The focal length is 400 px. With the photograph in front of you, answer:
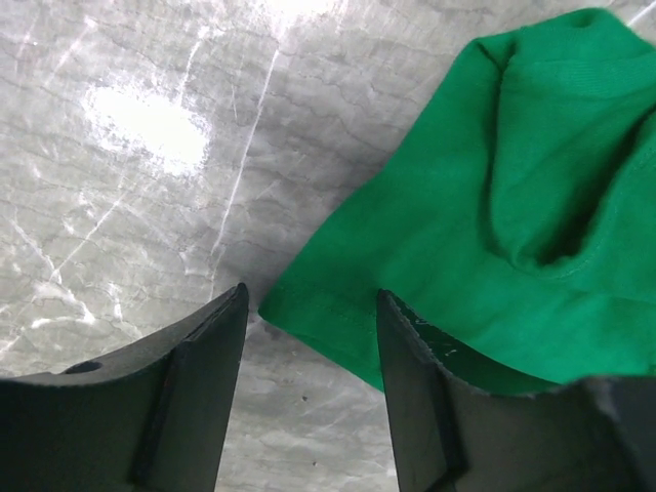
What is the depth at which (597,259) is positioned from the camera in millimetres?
138

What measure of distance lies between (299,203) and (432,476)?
9.1 cm

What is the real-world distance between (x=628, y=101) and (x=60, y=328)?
0.208m

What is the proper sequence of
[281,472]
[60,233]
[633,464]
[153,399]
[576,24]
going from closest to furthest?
[633,464]
[153,399]
[576,24]
[60,233]
[281,472]

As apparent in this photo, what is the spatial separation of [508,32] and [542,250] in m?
0.070

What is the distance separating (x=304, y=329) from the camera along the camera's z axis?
15.8cm

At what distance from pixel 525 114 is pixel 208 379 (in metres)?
0.115

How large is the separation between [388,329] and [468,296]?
0.053m

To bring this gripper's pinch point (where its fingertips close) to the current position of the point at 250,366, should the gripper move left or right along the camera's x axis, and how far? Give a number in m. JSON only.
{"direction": "left", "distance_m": 0.026}

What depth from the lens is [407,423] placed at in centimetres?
9.2

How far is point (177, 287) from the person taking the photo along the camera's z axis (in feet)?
0.490

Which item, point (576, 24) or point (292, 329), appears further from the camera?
point (292, 329)

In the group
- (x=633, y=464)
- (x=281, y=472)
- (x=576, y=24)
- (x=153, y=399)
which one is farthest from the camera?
(x=281, y=472)

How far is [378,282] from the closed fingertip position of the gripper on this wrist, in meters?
0.026

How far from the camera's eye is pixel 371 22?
0.116 metres

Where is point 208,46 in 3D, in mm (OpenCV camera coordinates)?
(-34, -59, 116)

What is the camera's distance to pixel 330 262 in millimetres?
147

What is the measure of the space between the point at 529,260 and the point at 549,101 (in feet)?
0.170

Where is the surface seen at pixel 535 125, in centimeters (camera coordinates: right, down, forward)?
(6.1, -3.6, 11.6)

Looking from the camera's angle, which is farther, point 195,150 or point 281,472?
point 281,472

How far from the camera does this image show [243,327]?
0.144m

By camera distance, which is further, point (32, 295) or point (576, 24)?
point (32, 295)

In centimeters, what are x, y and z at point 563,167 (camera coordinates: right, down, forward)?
(7.5, -2.6, 12.6)

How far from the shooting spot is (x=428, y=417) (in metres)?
0.073

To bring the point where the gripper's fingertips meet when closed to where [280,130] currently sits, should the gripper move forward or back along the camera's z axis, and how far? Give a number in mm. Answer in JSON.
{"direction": "back", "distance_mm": 22}

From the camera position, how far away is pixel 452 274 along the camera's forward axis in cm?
15.3

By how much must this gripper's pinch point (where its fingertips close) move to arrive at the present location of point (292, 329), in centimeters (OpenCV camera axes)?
(-0.7, 1.4, 0.8)
